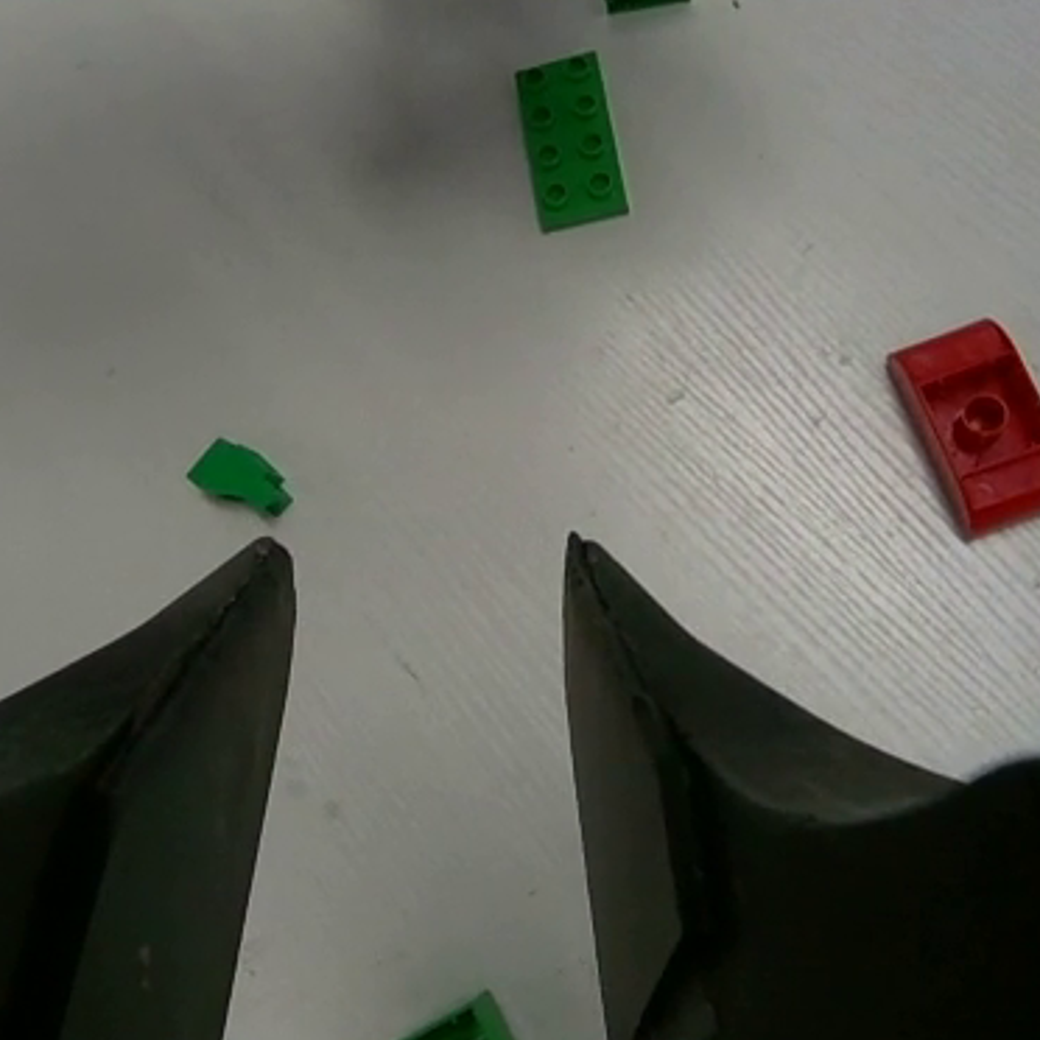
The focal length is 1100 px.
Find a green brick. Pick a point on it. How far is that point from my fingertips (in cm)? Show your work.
Where the fingertips would meet: at (426, 566), depth ≈ 14.9 cm
Green brick: at (568, 135), depth ≈ 39.8 cm
Forward = object depth - fingertip depth = 39.8 - 14.9 = 24.9 cm
Right of the fingertips ≈ 4.1 cm
Down from the fingertips ≈ -12.9 cm
Straight-line distance = sqrt(forward^2 + right^2 + down^2) = sqrt(24.9^2 + 4.1^2 + (-12.9)^2) = 28.3 cm
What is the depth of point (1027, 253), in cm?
35.5
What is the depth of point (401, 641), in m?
0.38
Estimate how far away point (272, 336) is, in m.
0.42
